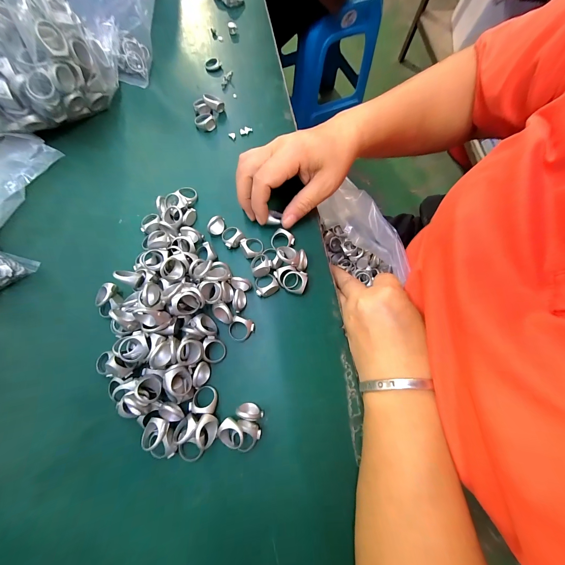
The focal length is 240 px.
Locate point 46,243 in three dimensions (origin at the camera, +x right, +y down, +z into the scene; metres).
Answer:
(-0.247, -0.040, 0.256)

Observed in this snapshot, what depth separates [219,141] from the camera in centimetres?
29.6

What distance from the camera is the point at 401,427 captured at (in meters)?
0.17

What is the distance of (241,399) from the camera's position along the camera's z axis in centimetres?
20.8

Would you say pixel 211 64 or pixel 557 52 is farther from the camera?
pixel 211 64

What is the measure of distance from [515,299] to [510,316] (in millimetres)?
13

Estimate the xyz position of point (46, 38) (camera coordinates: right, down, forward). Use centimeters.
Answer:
(-22.6, -23.3, 23.4)

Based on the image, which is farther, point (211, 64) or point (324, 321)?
point (211, 64)

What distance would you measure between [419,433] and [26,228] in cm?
40.2

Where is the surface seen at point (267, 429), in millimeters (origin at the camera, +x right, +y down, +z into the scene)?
(-13, 124, 205)

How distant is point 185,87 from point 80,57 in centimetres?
10.5

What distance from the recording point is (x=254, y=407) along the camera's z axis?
0.675 feet

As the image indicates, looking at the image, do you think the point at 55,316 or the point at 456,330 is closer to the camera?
the point at 456,330

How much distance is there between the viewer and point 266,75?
32.4cm

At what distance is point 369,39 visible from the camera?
2.783 feet

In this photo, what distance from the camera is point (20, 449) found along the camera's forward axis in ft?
0.65

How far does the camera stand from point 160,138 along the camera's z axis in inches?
11.45

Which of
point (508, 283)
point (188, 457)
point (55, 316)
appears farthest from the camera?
point (55, 316)

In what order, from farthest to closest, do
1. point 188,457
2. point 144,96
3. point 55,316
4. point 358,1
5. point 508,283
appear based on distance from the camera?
point 358,1 → point 144,96 → point 55,316 → point 188,457 → point 508,283

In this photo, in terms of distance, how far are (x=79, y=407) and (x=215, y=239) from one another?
0.624 feet

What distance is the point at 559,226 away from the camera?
148 mm

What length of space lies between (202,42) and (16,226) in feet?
1.08

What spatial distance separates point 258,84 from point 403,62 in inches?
58.01
